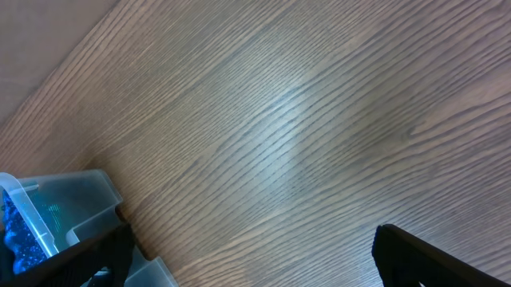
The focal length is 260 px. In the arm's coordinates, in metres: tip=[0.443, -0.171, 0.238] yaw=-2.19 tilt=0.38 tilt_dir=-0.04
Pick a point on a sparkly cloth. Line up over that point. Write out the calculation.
Sparkly cloth: pixel (20, 241)
Going straight down, the gripper lands at: (295, 149)
Error right in the image ≈ -0.311 m
Error up in the image ≈ -0.108 m
Image right, in the arm's axes = (cos(yaw), sin(yaw)) = (cos(-2.19), sin(-2.19)) = (-0.580, -0.814)
Image up, in the arm's axes = (-sin(yaw), cos(yaw)) = (0.814, -0.580)
Move = error right · image right + error up · image up = -0.311 · (-0.580, -0.814) + (-0.108) · (0.814, -0.580) = (0.092, 0.316) m
New position = tip + move = (0.443, -0.171) + (0.092, 0.316) = (0.535, 0.145) m
Distance to move = √(0.092² + 0.316²) = 0.329 m
Lined up already (within 0.02 m)? 0.329 ≥ 0.02, so no
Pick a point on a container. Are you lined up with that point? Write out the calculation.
Container: pixel (66, 203)
Going straight down, the gripper lands at: (295, 149)
Error right in the image ≈ -0.284 m
Error up in the image ≈ -0.072 m
Image right, in the arm's axes = (cos(yaw), sin(yaw)) = (cos(-2.19), sin(-2.19)) = (-0.580, -0.814)
Image up, in the arm's axes = (-sin(yaw), cos(yaw)) = (0.814, -0.580)
Move = error right · image right + error up · image up = -0.284 · (-0.580, -0.814) + (-0.072) · (0.814, -0.580) = (0.106, 0.273) m
New position = tip + move = (0.443, -0.171) + (0.106, 0.273) = (0.549, 0.102) m
Distance to move = √(0.106² + 0.273²) = 0.293 m
Lined up (within 0.02 m)? 0.293 ≥ 0.02, so no
